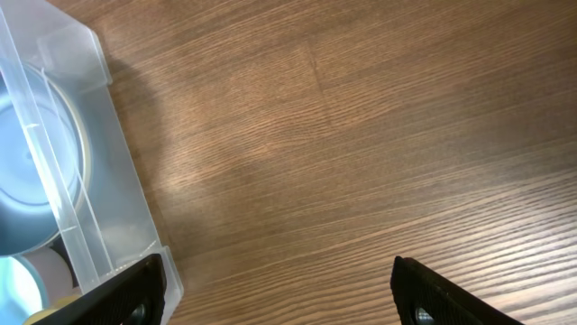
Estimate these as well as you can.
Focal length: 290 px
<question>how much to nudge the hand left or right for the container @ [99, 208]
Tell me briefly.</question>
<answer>Roughly 16.9 cm to the left for the container @ [99, 208].</answer>
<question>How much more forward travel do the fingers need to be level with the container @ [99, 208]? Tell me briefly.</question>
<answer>I'd say 14.8 cm.</answer>
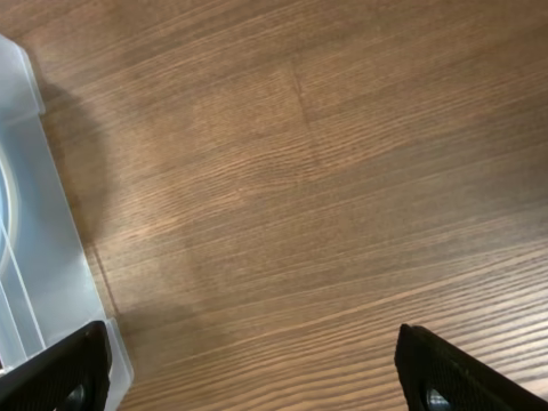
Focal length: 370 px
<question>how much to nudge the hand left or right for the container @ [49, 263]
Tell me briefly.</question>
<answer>Roughly 17.4 cm to the left for the container @ [49, 263].</answer>
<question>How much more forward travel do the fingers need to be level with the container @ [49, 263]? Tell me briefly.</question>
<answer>I'd say 17.9 cm.</answer>
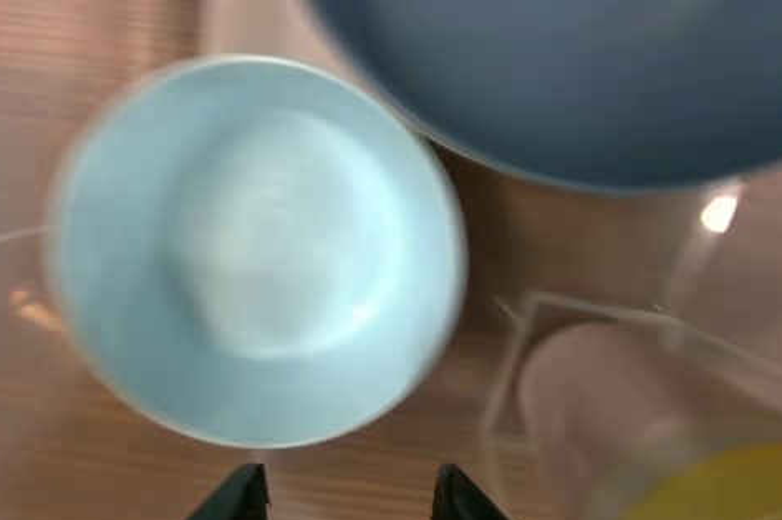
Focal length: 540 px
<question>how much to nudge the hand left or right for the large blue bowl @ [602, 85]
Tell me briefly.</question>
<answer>Roughly 8.1 cm to the right for the large blue bowl @ [602, 85].</answer>
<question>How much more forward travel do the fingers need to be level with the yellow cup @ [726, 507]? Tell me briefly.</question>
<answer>I'd say 1.3 cm.</answer>
